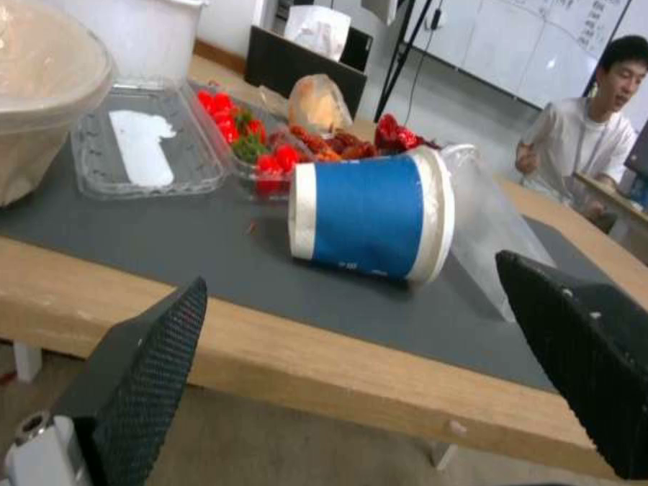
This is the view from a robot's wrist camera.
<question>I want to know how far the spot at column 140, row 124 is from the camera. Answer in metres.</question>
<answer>0.333 meters</answer>
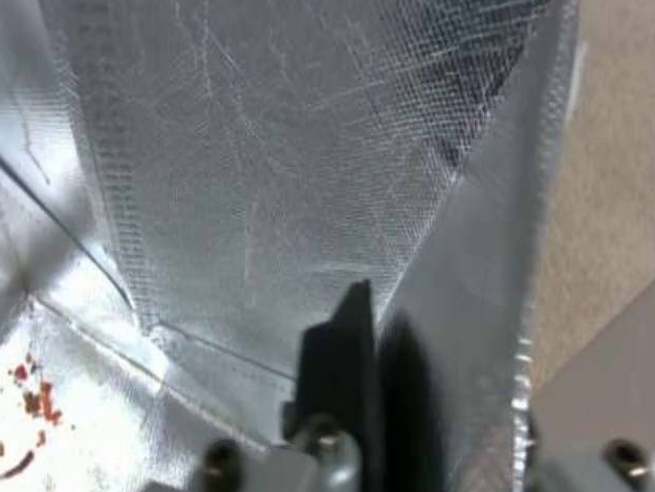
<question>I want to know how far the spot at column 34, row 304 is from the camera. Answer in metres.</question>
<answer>0.305 meters</answer>
